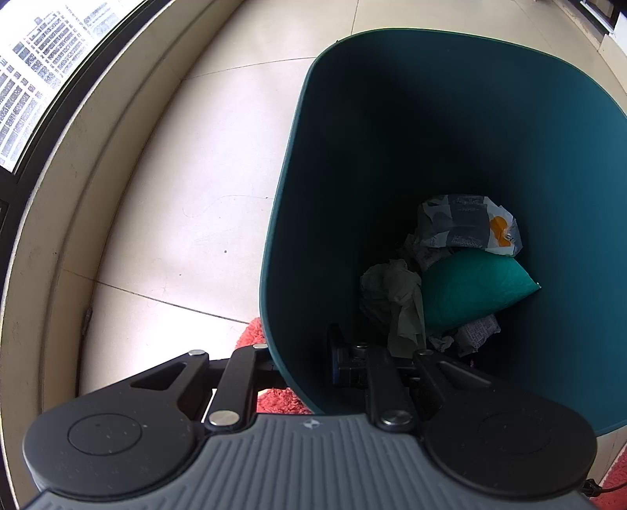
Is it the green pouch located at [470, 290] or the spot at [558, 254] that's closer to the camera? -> Between the green pouch located at [470, 290] and the spot at [558, 254], the one that comes first in depth is the spot at [558, 254].
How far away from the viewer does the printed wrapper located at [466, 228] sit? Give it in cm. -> The printed wrapper located at [466, 228] lies at roughly 28.5 centimeters from the camera.
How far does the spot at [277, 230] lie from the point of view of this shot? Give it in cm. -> The distance from the camera to the spot at [277, 230] is 11.5 centimeters.
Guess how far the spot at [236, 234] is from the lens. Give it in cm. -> The camera sees the spot at [236, 234] at a depth of 45.9 centimeters.
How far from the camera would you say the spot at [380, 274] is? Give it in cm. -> The spot at [380, 274] is at a depth of 33.6 centimeters.
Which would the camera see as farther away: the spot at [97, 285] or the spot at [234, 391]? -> Of the spot at [97, 285] and the spot at [234, 391], the one with the larger depth is the spot at [97, 285].
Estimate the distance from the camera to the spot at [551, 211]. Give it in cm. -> The camera's distance to the spot at [551, 211] comes out to 21.0 centimeters.
